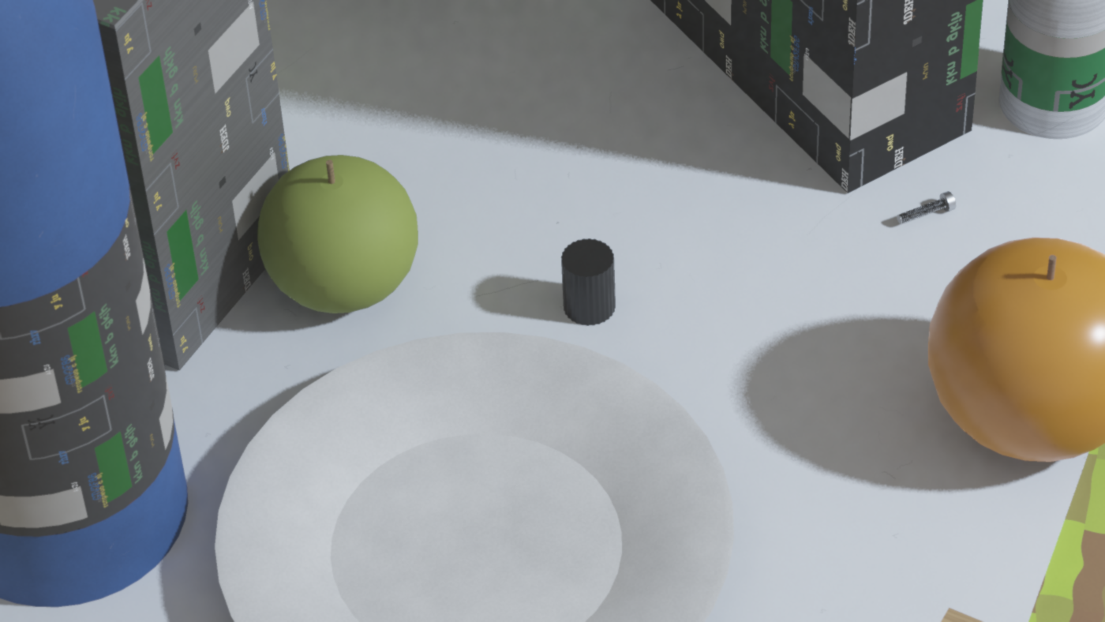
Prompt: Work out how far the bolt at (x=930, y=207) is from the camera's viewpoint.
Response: 120.1 centimeters

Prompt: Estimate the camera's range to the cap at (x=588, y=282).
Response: 115.5 centimeters

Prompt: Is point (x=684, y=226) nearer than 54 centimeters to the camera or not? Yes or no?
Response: No

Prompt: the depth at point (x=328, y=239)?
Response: 114.2 centimeters

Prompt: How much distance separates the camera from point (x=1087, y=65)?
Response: 120.3 centimeters

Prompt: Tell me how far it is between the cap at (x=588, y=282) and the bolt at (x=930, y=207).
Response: 14.3 centimeters

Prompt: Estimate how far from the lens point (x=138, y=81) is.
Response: 106.2 centimeters

